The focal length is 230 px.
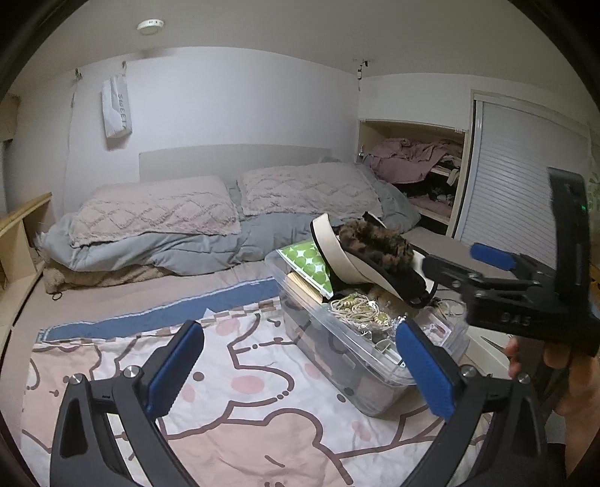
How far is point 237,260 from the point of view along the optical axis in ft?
2.481

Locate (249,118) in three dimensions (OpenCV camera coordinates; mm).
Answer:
(-247, -699, 998)

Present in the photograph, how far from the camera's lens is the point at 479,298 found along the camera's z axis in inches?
5.58

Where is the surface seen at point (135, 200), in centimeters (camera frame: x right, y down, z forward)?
(-55.6, -19.4, 63.1)

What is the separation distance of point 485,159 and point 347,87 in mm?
994

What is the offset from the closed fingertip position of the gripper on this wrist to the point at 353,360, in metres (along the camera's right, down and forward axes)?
(0.080, 0.115, 0.175)

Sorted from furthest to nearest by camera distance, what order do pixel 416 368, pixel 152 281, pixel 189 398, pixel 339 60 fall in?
pixel 339 60, pixel 152 281, pixel 189 398, pixel 416 368

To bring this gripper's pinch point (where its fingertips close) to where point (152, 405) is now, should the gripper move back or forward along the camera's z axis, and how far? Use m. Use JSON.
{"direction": "back", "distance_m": 0.075}

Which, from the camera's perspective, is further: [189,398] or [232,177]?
[232,177]

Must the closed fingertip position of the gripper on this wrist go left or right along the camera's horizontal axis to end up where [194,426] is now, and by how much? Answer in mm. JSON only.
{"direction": "left", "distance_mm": 174}

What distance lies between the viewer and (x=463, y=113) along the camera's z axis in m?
0.735

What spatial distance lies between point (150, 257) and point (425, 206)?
1335 mm

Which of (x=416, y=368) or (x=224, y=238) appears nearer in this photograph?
(x=416, y=368)

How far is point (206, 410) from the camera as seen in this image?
31.8 centimetres

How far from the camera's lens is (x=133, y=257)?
1.850ft

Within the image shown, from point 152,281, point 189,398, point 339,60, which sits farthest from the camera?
point 339,60

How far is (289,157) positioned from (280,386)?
1.182 m

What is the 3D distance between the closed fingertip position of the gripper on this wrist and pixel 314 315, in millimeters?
218

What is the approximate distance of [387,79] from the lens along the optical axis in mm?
1013

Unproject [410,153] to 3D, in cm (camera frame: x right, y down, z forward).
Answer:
(66.2, -61.6, 116.4)

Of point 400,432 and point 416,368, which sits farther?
point 400,432

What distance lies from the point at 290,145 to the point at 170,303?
1.054 meters

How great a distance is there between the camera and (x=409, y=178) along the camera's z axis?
1127 millimetres

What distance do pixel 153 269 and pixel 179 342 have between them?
0.662 m

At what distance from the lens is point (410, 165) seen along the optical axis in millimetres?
1118

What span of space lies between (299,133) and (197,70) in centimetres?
68.5

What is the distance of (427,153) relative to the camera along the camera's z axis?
103.0 centimetres
